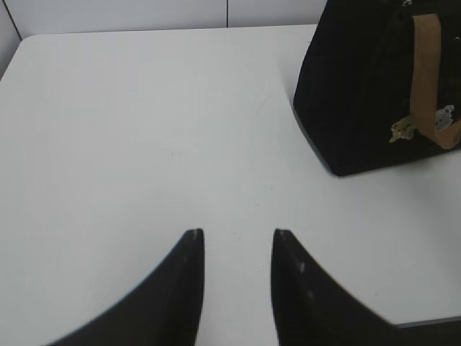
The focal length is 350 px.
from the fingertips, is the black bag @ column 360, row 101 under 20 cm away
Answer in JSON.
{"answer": false}

